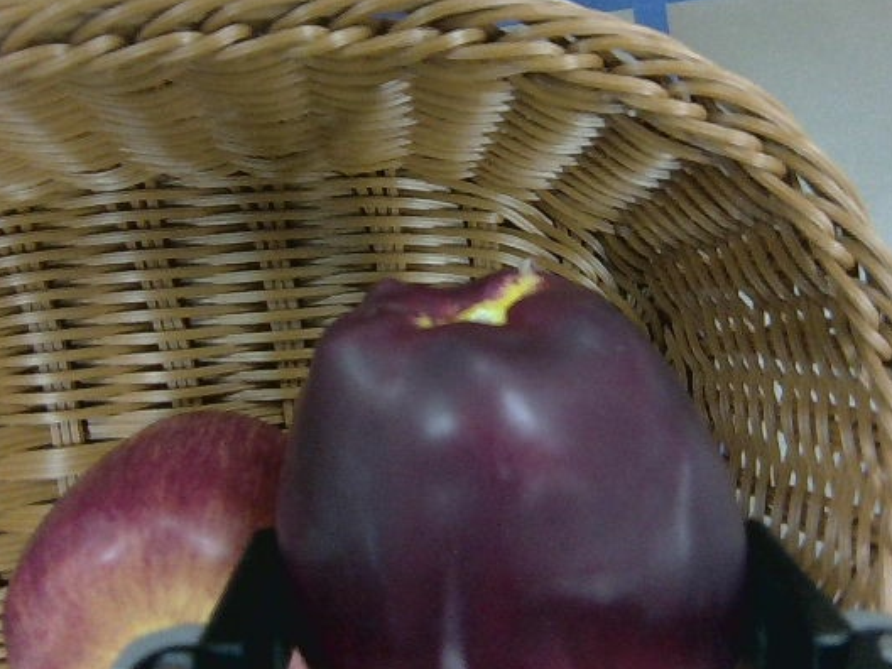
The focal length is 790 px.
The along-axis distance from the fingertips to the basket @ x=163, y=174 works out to 60 millimetres.
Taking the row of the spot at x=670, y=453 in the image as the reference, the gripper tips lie below it.
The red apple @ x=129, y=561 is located 76 millimetres from the end effector's fingertips.
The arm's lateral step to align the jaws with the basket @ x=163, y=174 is 88 millimetres left.
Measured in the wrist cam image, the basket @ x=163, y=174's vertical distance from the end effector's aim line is 76 millimetres up.
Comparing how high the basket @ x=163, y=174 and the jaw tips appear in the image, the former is higher.
